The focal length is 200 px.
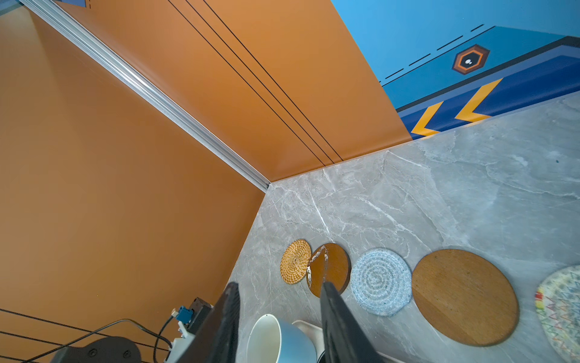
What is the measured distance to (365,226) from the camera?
1.438ft

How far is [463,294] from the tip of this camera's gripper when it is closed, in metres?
0.310

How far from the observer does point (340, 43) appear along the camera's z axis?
402mm

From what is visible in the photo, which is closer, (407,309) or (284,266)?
(407,309)

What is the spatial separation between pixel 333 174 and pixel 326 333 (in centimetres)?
55.4

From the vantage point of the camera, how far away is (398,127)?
492 mm

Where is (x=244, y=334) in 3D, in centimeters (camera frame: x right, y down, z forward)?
(-9.8, 37.9, 51.8)

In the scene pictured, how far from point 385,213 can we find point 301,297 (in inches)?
9.90

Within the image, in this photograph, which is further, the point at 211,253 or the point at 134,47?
the point at 211,253

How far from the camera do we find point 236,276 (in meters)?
0.689

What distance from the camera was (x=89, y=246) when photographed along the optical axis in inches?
22.05

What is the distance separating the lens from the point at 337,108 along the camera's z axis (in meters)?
0.516

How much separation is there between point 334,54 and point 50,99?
0.771 m

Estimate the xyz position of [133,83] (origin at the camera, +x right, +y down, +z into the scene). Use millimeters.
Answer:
(-503, -291, 685)

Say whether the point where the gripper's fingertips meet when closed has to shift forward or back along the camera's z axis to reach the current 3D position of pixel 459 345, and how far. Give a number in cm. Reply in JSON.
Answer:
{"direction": "forward", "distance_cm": 16.0}

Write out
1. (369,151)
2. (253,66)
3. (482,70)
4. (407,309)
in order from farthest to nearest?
(369,151) > (253,66) > (482,70) > (407,309)

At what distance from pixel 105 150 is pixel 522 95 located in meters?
0.998

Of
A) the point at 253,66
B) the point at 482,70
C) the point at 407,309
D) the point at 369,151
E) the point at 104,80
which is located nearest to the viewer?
the point at 407,309

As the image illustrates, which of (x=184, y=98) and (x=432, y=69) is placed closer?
(x=432, y=69)

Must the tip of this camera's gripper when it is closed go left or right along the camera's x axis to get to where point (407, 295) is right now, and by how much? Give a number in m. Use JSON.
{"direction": "right", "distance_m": 0.192}

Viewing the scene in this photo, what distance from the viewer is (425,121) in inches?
17.91

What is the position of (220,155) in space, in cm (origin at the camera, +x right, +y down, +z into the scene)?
(-26.0, -7.9, 84.3)

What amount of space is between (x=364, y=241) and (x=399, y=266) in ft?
0.277

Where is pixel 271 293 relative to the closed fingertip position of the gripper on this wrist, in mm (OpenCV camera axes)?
(-30, 236, 436)

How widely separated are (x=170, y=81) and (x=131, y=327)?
0.702 metres

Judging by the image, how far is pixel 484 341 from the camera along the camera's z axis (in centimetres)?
23.4

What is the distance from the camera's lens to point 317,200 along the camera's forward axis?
1.988 feet
